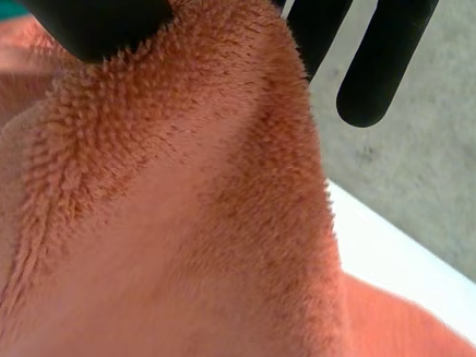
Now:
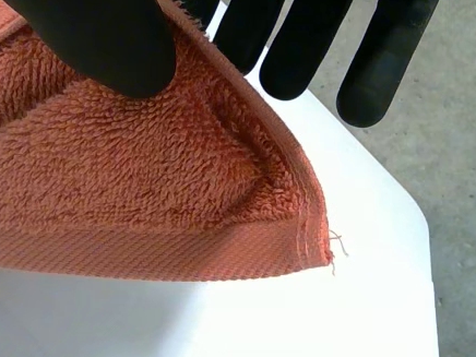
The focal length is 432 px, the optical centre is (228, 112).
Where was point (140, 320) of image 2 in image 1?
out of view
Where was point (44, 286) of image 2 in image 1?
out of view
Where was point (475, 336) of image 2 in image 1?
out of view
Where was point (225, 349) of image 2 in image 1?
out of view
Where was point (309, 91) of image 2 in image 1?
[442, 260]
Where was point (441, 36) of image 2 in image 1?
out of view
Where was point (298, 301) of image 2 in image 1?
out of view
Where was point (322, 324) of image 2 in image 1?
out of view
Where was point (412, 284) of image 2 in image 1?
out of view
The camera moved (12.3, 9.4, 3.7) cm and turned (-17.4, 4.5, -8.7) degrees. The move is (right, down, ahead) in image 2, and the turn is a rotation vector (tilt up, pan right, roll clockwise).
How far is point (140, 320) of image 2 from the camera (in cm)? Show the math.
Match in image 1: out of view, so can't triangulate
Estimated depth ≈ 23.5 cm
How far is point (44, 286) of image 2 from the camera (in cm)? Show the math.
Match in image 1: out of view, so can't triangulate
Estimated depth ≈ 21.1 cm
